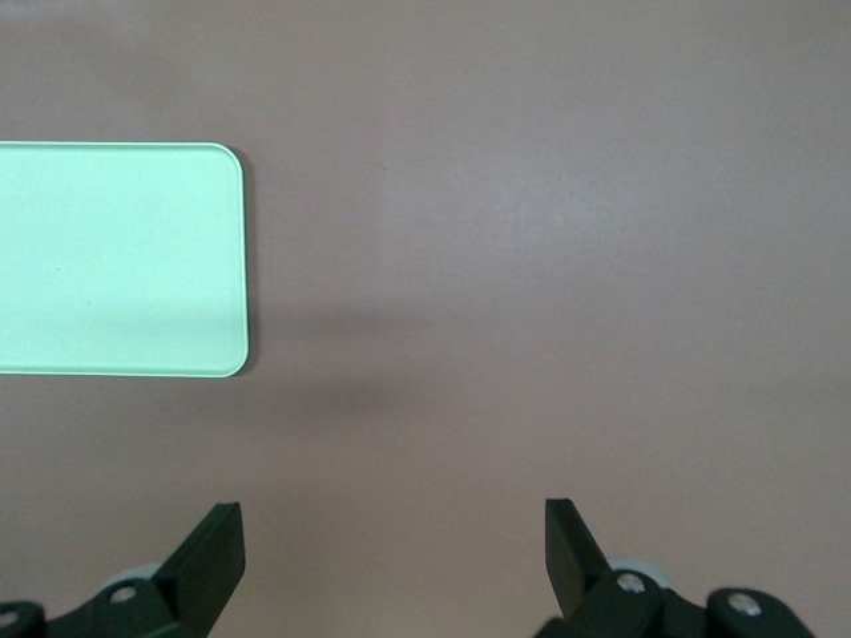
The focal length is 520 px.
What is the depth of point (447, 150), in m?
0.566
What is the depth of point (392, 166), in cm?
57.1
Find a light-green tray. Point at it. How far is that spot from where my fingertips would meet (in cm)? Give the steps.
Where the fingertips would meet: pixel (394, 508), depth ~ 16.4 cm
Light-green tray: pixel (122, 235), depth ~ 58.8 cm
Ahead = object depth - fingertip depth = 58.8 - 16.4 = 42.4 cm
Right of the fingertips ~ -34.1 cm
Down from the fingertips ~ -15.8 cm
Straight-line distance = sqrt(ahead**2 + right**2 + down**2) = sqrt(42.4**2 + (-34.1)**2 + (-15.8)**2) = 56.7 cm
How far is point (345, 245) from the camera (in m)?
0.585
